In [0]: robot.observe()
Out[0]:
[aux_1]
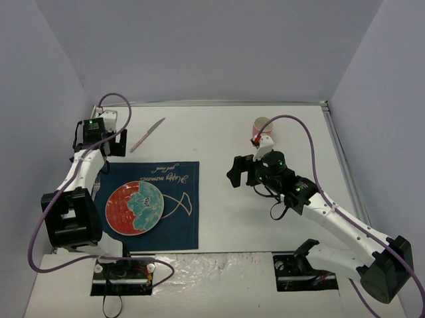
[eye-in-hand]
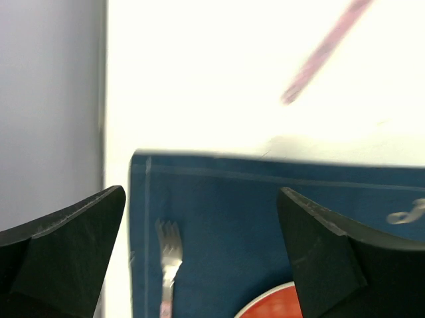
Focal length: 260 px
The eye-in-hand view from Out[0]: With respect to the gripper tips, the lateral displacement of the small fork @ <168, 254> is 4.1 cm left.
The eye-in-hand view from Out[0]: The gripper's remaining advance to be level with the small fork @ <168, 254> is 2.4 cm.
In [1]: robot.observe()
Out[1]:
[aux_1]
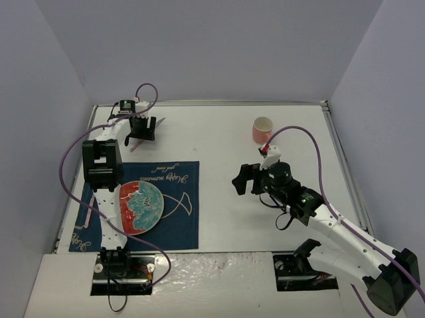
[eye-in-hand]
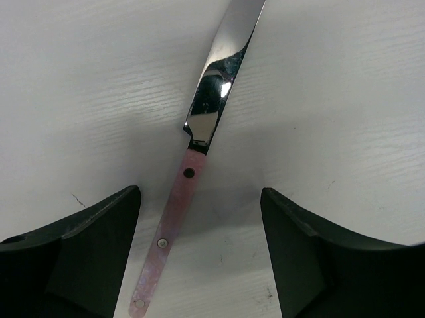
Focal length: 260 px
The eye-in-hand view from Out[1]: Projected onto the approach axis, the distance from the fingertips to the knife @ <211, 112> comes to 2.6 cm.
